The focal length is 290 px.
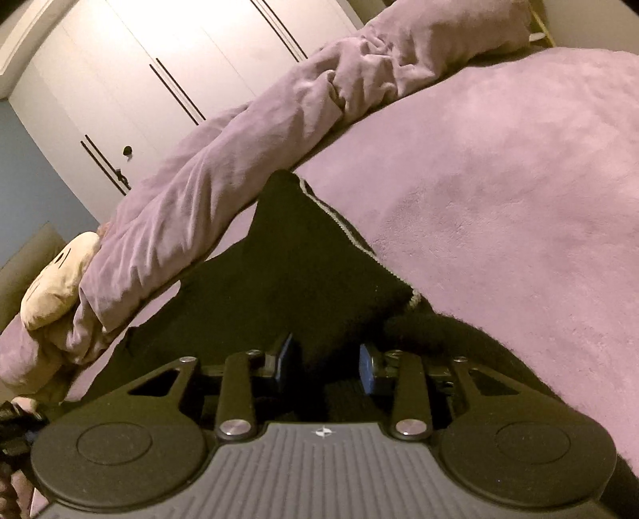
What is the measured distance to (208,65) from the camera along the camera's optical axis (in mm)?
1530

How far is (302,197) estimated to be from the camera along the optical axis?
0.223m

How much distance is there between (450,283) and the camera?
159 mm

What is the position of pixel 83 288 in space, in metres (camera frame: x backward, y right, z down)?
(-0.461, -0.493, 0.043)

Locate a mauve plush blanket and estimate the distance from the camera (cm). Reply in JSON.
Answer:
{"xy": [499, 199], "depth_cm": 17.4}

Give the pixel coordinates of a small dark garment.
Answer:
[303, 255]

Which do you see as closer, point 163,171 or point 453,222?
point 453,222

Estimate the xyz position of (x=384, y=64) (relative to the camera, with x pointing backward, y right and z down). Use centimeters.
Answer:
(-42.3, 10.4, -35.3)

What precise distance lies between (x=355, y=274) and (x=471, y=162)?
156 mm

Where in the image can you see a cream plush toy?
(56, 279)

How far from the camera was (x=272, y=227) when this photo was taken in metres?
0.226

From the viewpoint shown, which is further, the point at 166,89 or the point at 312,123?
the point at 166,89

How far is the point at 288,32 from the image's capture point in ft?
4.935

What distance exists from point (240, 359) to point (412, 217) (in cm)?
17.1

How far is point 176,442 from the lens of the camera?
1.84 inches

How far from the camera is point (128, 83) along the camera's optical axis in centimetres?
143.3

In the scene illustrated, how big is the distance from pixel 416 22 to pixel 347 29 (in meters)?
1.698

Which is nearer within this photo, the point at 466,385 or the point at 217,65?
the point at 466,385

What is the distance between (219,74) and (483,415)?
7.044 feet

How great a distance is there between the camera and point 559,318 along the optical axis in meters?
0.103
